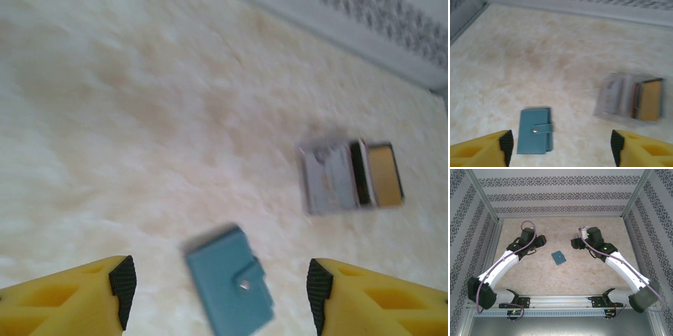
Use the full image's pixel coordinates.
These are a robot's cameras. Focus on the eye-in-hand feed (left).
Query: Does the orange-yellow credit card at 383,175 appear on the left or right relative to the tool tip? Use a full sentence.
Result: To reach the orange-yellow credit card at 383,175, the hand has to go right.
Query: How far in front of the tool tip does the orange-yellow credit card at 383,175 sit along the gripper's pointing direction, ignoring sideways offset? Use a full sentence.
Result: The remaining forward travel before the fingers are even with the orange-yellow credit card at 383,175 is 10.9 in.
